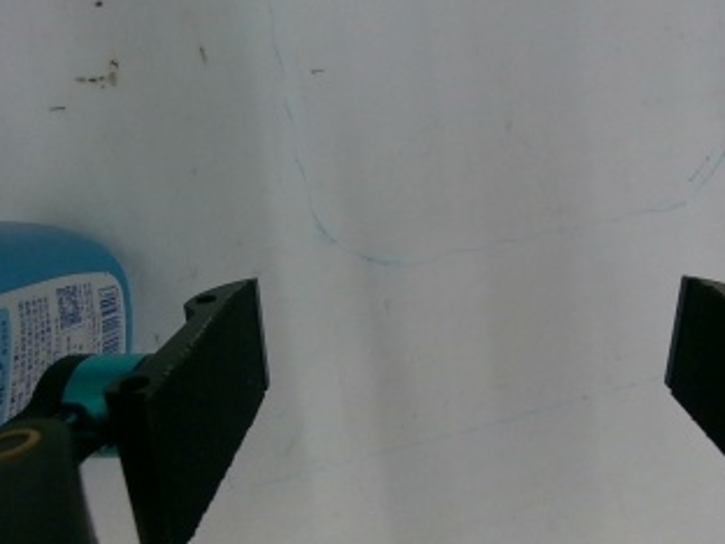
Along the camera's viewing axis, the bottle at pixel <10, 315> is 12 cm out.
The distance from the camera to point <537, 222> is 19 cm.
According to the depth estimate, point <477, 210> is 19 cm from the camera.
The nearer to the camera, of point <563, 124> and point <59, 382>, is point <59, 382>.
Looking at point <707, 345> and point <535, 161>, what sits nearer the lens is point <707, 345>.
